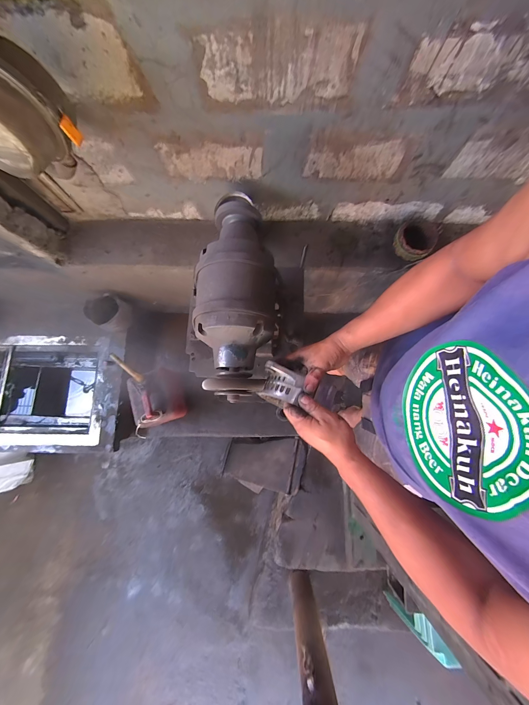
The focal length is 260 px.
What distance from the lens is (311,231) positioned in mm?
1042

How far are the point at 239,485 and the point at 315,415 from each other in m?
1.999

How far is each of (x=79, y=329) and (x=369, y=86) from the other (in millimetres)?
1526

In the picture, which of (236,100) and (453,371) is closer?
(453,371)

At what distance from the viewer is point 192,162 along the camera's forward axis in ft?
2.565

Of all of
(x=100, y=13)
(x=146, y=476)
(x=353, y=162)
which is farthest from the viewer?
(x=146, y=476)

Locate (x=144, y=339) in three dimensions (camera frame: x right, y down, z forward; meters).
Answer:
(-0.657, -0.069, 1.448)

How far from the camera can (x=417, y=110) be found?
67.5cm

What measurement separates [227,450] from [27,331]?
1642 millimetres

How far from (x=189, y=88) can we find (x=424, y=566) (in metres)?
0.970

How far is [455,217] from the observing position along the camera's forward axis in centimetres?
106.0

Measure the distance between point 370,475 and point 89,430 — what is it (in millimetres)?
1419

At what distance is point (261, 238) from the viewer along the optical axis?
1.014 metres

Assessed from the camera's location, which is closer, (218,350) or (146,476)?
(218,350)

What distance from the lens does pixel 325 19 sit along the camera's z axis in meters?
0.490

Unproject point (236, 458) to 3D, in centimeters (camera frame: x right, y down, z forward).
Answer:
(-21.5, 82.8, 207.0)

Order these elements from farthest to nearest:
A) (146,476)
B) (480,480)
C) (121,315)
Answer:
(146,476) > (121,315) > (480,480)

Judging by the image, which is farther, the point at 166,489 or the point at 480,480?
the point at 166,489

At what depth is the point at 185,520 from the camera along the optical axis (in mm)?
2180

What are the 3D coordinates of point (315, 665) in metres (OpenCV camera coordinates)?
(0.221, 1.351, 1.143)

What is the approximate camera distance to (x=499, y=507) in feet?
0.777

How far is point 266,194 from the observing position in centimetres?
90.5

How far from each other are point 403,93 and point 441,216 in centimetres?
54.6
